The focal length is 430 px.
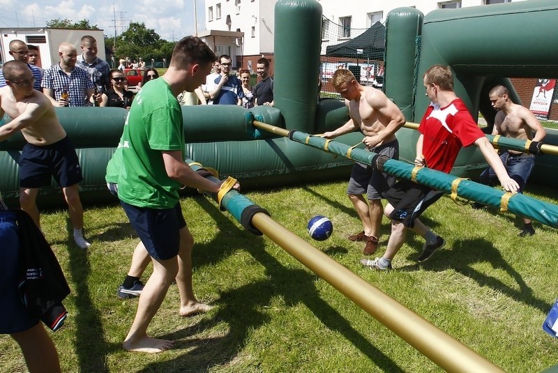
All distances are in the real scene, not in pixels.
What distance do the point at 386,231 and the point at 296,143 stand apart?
6.97 ft

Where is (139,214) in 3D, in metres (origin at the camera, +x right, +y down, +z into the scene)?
(-0.86, 0.17, 2.64)

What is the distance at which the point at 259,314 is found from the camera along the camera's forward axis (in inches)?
133

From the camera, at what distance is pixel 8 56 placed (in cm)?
2325

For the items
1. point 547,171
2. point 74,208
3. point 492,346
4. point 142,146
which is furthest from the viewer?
point 547,171

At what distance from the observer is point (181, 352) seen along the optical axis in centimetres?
294

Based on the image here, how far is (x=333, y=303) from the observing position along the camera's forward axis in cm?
353

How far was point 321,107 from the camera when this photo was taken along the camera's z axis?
6.88m

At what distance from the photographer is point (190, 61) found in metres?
2.45

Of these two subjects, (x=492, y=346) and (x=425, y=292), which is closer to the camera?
(x=492, y=346)

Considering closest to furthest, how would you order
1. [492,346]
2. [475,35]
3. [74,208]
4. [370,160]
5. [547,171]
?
1. [492,346]
2. [370,160]
3. [74,208]
4. [475,35]
5. [547,171]

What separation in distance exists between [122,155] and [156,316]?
1.33m

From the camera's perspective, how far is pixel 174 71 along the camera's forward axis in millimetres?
2469

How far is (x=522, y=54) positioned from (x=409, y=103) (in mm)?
2139

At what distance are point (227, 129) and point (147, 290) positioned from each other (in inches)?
147

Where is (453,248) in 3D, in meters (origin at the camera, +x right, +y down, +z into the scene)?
(1.92, 0.69, 4.72)

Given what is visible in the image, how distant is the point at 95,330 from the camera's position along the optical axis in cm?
314

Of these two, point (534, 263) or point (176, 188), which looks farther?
point (534, 263)

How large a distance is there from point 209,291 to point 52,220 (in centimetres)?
257

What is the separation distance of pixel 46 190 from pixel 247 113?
2.83 meters

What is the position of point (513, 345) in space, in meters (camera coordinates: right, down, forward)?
(1.70, 1.16, 3.11)

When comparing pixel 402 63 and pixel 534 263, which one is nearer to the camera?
pixel 534 263

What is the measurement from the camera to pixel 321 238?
3301 mm
